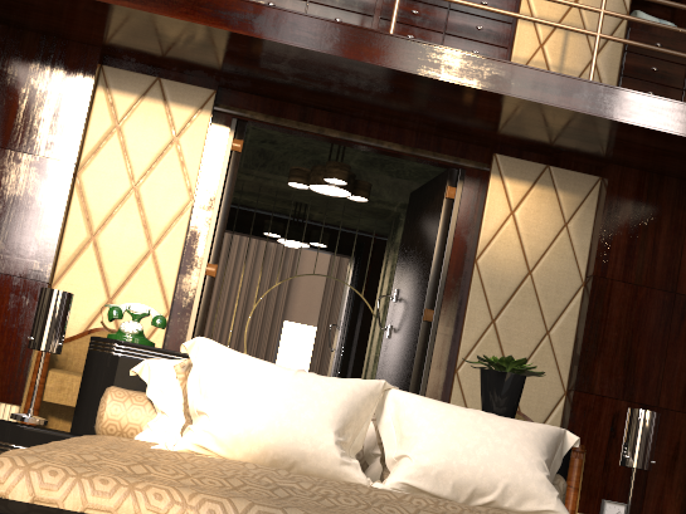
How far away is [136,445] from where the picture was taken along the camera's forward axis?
2.80m

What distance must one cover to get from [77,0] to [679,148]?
2.94 meters

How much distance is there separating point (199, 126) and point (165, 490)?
4.41 m

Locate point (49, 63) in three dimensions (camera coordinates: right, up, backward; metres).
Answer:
(-1.46, 0.96, -5.57)

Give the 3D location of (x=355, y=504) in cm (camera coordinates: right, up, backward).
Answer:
(2, -39, -176)

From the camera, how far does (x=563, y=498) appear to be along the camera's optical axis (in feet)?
10.7

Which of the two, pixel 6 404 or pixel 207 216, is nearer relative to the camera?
pixel 6 404

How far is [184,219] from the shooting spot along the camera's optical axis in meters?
5.65

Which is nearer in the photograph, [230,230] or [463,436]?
[463,436]

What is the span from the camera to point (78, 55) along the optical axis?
5.60m

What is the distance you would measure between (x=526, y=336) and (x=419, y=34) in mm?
1710

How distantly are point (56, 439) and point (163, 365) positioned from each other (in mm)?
356

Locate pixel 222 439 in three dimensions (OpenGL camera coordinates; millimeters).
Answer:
(-285, -430, -2611)

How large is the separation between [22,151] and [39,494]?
14.2 feet

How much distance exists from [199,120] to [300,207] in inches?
80.8

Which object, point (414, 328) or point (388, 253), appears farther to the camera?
point (388, 253)

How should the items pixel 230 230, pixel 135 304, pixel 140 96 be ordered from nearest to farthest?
1. pixel 135 304
2. pixel 140 96
3. pixel 230 230

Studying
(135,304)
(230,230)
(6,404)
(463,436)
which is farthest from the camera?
(230,230)

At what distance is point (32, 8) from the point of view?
5.24 metres

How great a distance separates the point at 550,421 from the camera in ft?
19.0

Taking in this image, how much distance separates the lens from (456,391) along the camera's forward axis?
18.8 ft

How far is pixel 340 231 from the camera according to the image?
25.4 feet

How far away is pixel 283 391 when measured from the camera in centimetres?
269
